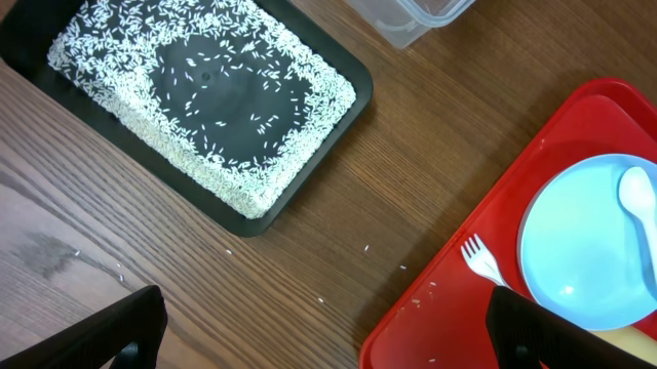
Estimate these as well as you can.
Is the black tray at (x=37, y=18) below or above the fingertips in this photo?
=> Above.
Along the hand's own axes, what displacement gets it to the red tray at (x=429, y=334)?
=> Right 10.8 cm / down 22.8 cm / forward 17.8 cm.
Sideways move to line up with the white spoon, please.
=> Right 31.6 cm.
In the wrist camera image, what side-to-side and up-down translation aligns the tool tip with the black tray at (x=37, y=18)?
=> Left 24.8 cm / up 7.6 cm.
